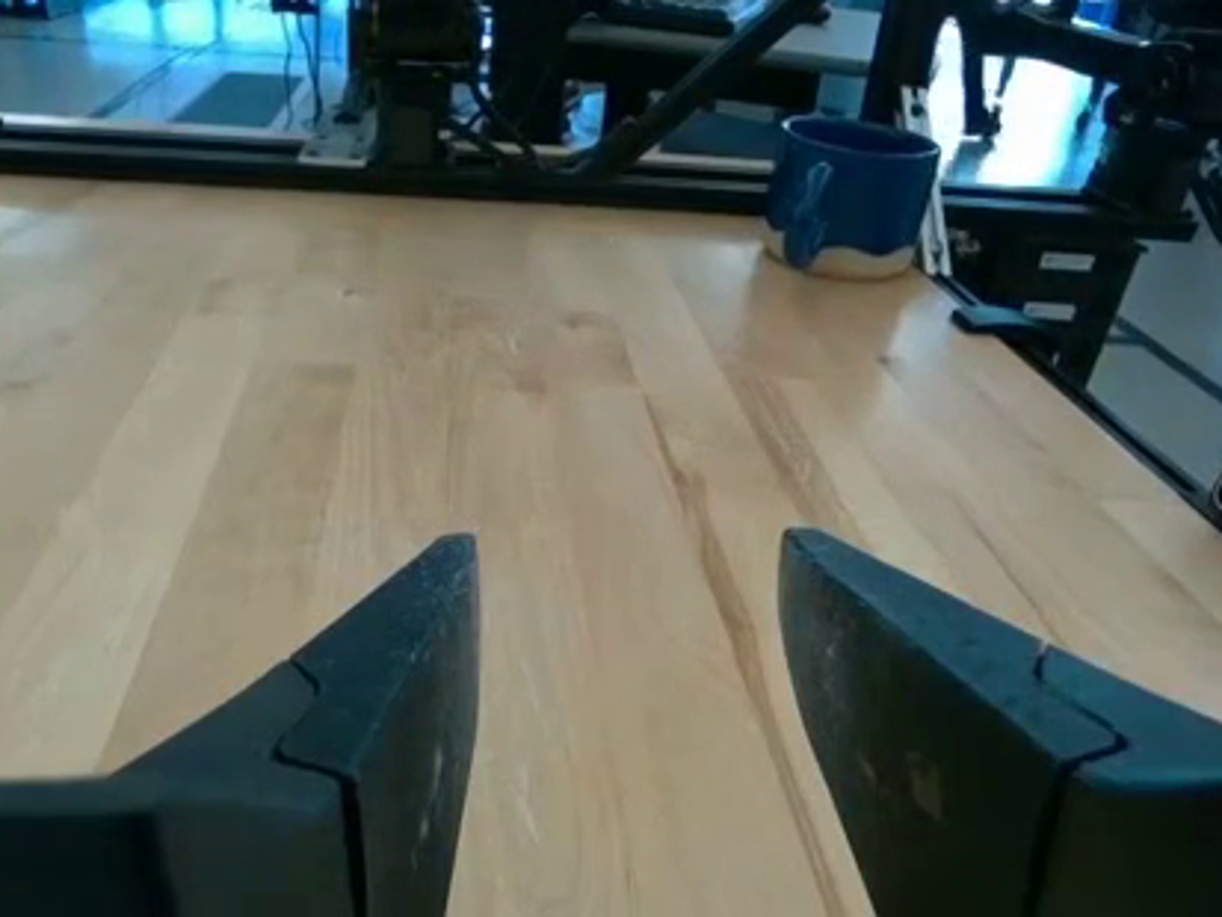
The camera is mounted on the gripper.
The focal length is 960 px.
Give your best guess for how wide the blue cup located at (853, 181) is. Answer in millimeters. Approximately 99 mm.
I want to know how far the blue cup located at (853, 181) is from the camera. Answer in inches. The blue cup located at (853, 181) sits about 23.5 in away.
